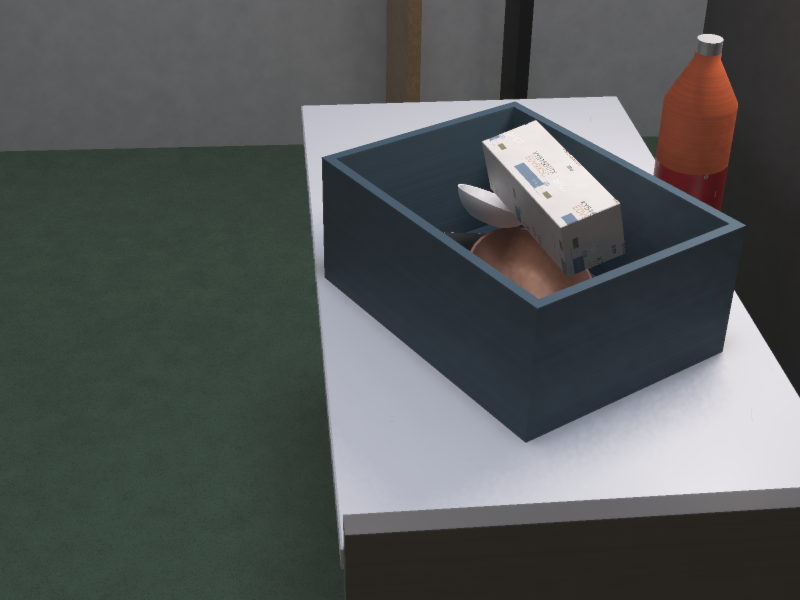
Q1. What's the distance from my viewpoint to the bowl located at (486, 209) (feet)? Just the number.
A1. 4.9

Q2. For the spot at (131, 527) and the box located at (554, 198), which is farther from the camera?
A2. spot at (131, 527)

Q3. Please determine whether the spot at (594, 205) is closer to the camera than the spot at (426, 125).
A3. yes

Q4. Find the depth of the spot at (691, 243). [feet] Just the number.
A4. 4.4

